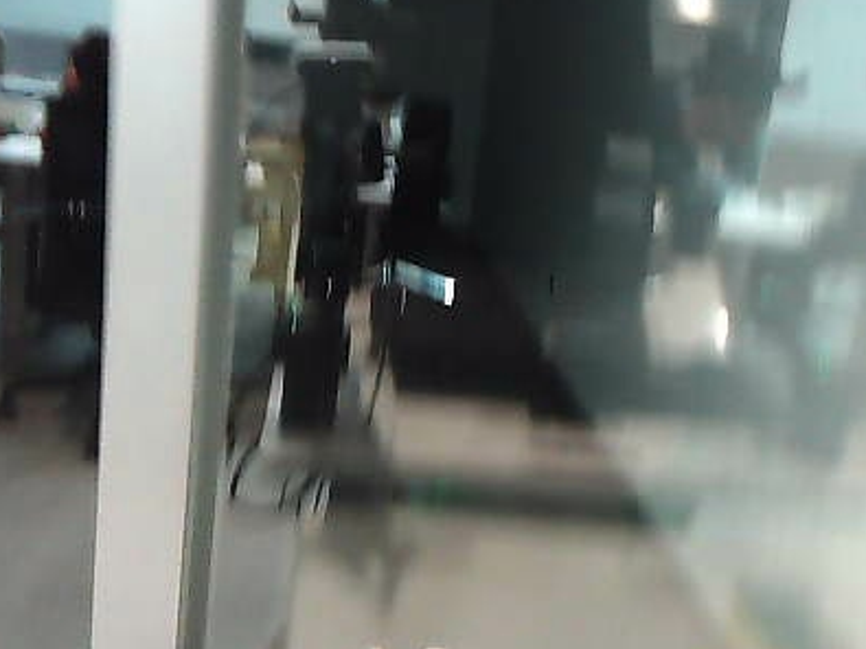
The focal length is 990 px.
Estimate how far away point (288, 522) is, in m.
0.963
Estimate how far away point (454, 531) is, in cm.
99.0
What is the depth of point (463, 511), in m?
1.037
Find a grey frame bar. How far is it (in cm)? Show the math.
Position in the image: (163, 305)
Opposite edges: (109, 300), (230, 304)
Apparent size = √((230 - 109)² + (304 - 300)²) = 121 px
Real size ≈ 4.7 cm
Distance from the camera = focal length · real size / apparent size = 990 · 4.7 / 121 = 38.5 cm
